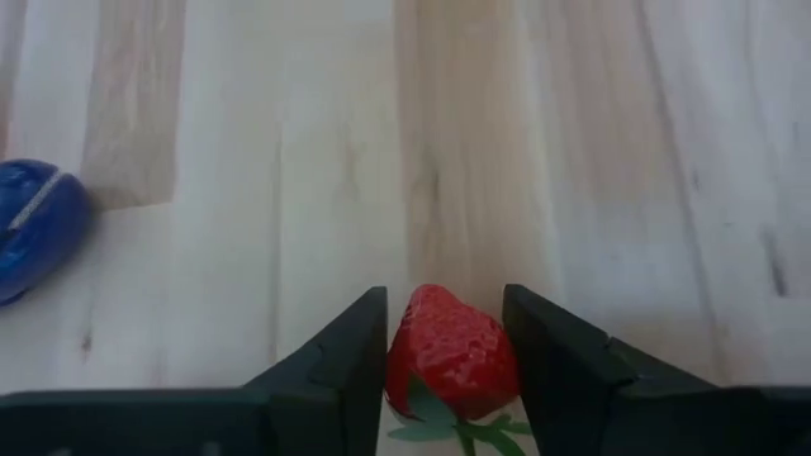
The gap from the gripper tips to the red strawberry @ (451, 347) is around 0.8 inches.
